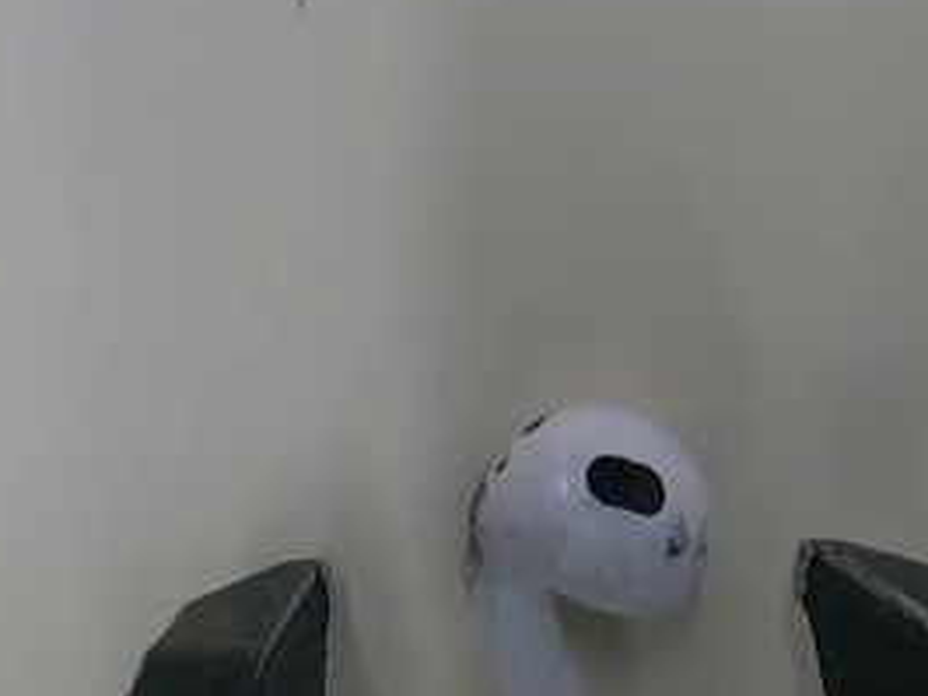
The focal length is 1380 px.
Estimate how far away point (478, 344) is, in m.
0.102
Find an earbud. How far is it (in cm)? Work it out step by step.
Location: (590, 508)
Edges: (505, 694), (649, 422)
Span in pixels = sqrt((649 - 505)^2 + (694 - 422)^2) = 308 px
Actual span ≈ 2.3 cm
Distance = focal length * actual span / span in pixels = 1380 * 2.3 / 308 = 10.3 cm
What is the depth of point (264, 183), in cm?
10.0
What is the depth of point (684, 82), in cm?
10.0
